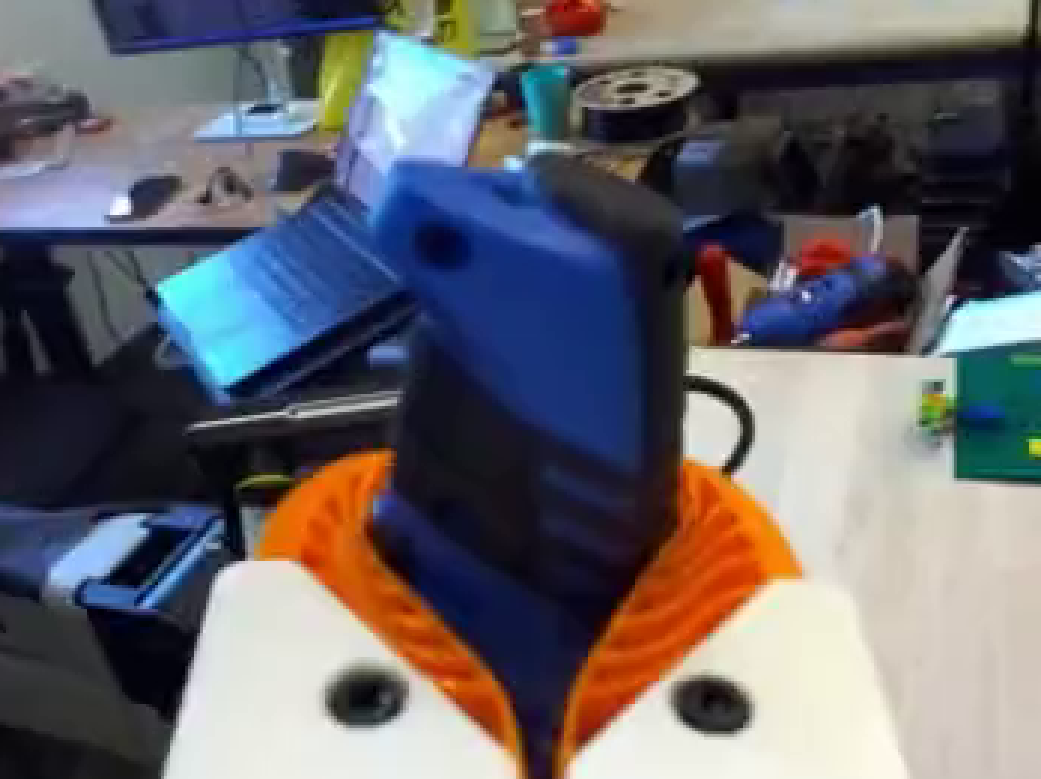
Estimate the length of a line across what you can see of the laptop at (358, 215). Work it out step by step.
Actual size ≈ 42.3 cm
Endpoints: (209, 385), (487, 69)
Apparent size = sqrt((487 - 209)^2 + (385 - 69)^2) = 421 px
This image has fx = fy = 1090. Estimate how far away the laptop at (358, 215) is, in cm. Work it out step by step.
Distance = focal length * actual size / apparent size = 1090 * 42.3 / 421 = 109.5 cm
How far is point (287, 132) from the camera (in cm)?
200.0
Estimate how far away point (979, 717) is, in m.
0.574
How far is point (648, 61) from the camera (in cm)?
213.6
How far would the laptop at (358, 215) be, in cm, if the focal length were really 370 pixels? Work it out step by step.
Distance = focal length * actual size / apparent size = 370 * 42.3 / 421 = 37.2 cm
